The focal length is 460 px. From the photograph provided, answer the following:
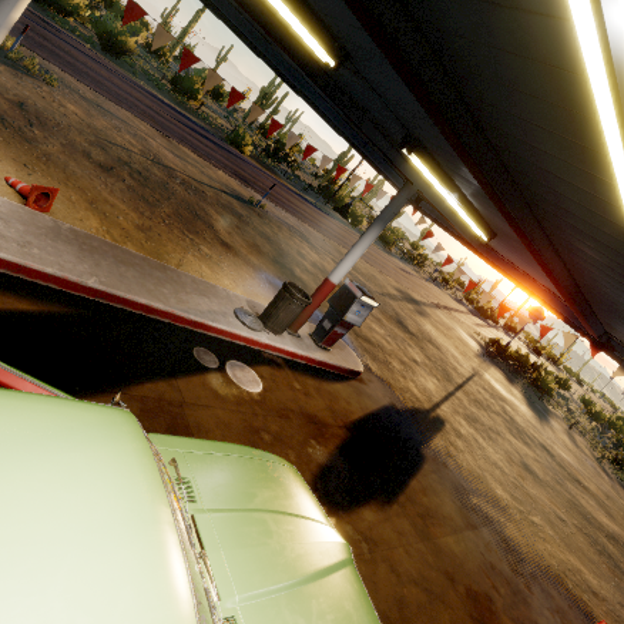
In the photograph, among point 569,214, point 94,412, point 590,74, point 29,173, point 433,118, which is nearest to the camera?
point 590,74

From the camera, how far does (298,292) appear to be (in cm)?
918

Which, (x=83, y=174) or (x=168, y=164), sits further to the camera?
(x=168, y=164)

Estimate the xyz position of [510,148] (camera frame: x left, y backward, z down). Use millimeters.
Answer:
(-1578, -3339, -1294)

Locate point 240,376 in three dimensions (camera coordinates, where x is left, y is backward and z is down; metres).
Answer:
(1.05, -7.24, 0.94)

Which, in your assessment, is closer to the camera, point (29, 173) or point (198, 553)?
point (198, 553)

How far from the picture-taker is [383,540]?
249 inches

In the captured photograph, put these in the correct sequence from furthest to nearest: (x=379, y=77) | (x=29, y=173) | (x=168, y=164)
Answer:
1. (x=168, y=164)
2. (x=29, y=173)
3. (x=379, y=77)

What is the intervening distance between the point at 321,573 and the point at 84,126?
11.6m

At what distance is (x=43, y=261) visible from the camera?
5882 mm

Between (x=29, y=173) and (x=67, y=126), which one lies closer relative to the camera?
(x=29, y=173)

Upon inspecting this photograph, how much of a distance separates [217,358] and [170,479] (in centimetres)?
401

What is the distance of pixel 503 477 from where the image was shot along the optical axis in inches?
477

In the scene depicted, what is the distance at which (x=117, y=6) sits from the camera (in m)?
44.3

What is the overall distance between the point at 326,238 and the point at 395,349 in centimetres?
951

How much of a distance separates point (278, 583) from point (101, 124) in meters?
12.6

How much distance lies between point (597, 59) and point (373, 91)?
408 cm

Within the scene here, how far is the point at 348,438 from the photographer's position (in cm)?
802

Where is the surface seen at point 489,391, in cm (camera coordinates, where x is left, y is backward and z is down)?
(-789, -1984, 342)

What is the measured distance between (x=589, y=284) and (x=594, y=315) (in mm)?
2151

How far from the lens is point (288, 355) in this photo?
8971mm

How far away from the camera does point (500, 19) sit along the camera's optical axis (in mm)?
1908

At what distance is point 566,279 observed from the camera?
5.93 metres
